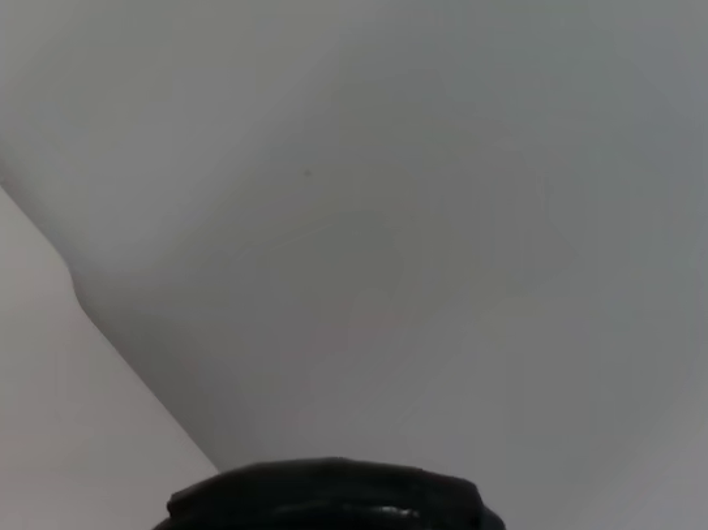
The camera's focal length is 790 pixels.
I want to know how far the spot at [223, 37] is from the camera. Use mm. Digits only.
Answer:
499
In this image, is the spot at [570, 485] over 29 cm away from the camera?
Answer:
Yes.
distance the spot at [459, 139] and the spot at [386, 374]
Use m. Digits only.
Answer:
0.139
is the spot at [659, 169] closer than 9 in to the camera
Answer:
No.
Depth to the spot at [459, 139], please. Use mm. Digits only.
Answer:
443
